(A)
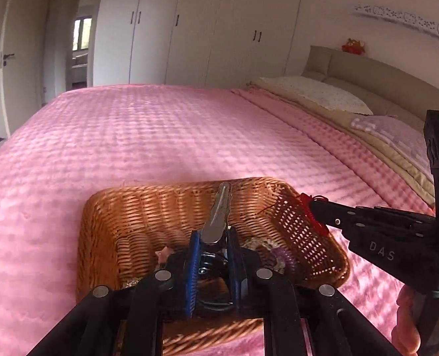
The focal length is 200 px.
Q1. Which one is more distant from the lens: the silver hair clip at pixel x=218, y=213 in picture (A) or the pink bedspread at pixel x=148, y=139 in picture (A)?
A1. The pink bedspread

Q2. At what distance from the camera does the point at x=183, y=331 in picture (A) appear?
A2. 4.8 in

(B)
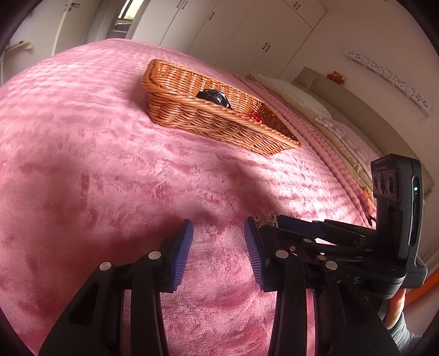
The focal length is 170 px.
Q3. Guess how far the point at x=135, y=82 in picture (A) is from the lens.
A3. 65.4 in

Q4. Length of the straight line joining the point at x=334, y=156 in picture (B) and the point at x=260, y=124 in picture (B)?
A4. 29.9 in

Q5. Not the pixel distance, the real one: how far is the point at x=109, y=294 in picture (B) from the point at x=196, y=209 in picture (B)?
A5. 4.1 in

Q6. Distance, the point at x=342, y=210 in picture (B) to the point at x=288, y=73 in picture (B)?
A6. 95.4 in

